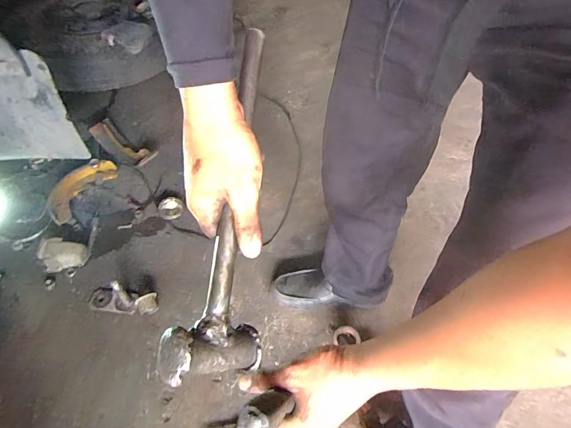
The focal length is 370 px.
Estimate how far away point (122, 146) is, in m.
1.237
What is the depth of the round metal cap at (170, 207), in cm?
115.1
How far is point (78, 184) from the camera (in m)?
1.117
